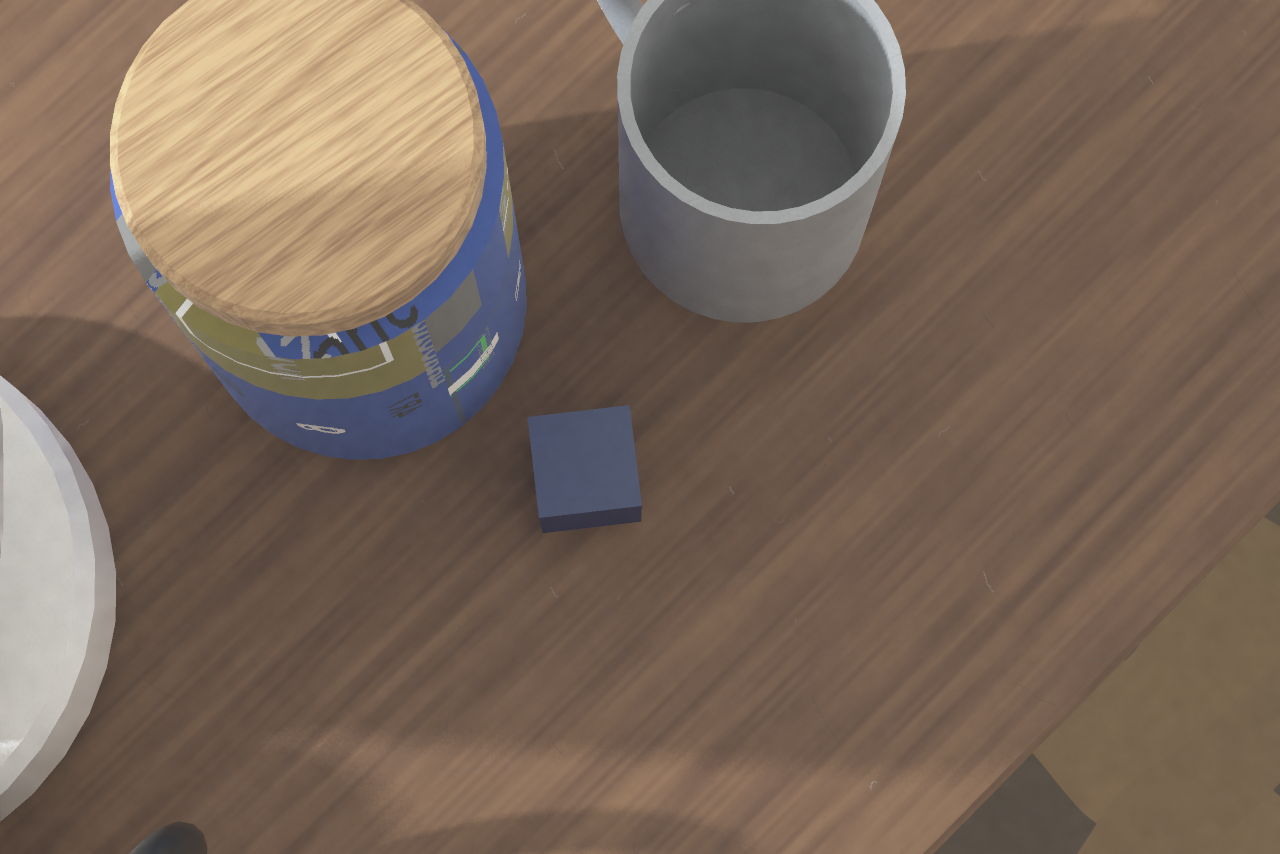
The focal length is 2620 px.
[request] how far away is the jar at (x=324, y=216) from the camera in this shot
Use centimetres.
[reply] 54.3 centimetres
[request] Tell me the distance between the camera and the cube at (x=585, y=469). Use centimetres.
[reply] 65.7 centimetres
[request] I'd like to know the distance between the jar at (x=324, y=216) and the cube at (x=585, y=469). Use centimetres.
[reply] 13.6 centimetres
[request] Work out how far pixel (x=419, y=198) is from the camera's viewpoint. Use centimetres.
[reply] 54.4 centimetres
